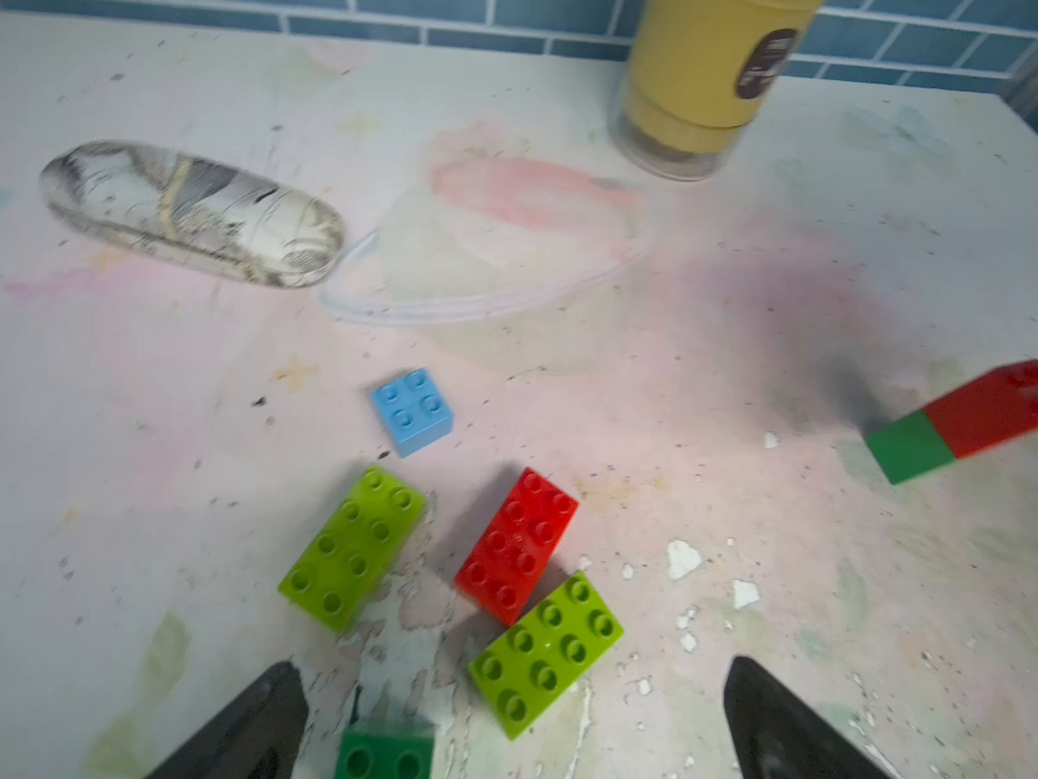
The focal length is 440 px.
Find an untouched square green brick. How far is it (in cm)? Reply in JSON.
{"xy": [908, 447], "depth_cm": 25.0}
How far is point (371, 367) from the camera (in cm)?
24.9
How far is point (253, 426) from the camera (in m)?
0.225
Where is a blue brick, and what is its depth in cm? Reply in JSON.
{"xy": [415, 415], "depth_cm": 22.0}
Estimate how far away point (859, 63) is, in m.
0.518
